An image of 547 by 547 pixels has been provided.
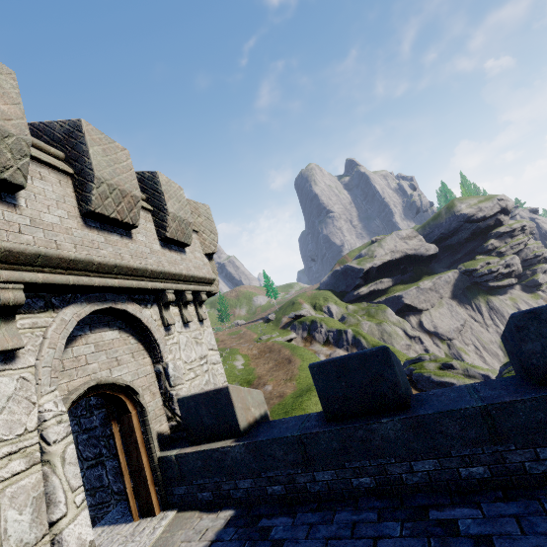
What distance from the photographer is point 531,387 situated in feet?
14.4

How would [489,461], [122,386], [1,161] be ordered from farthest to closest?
[122,386] → [489,461] → [1,161]

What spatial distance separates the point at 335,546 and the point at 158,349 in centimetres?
499

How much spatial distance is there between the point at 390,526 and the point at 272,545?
165cm

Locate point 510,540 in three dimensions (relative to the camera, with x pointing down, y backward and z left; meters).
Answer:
(2.82, -3.46, -2.49)

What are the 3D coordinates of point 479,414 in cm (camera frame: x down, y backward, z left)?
(187, -433, -272)

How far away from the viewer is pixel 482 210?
7373 centimetres

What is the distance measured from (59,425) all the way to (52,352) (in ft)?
3.38

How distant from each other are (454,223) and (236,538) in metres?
84.0

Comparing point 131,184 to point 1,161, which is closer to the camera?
point 1,161

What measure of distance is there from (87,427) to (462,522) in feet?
32.0

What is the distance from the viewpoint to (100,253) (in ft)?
18.6

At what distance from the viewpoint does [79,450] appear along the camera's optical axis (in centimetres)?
931

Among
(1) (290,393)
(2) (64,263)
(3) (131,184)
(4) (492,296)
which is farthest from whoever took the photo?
(4) (492,296)

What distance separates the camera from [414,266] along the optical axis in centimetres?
7801

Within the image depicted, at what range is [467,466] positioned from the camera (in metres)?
4.38

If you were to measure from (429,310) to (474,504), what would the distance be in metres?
73.4

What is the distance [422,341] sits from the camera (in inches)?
2290

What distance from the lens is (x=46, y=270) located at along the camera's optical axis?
15.0 ft

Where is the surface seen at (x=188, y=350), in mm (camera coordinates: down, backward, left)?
(2086, -8487, 2342)

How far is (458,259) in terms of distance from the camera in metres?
79.1

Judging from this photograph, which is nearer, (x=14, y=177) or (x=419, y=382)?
(x=14, y=177)

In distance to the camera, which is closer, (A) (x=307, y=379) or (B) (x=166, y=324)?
(B) (x=166, y=324)
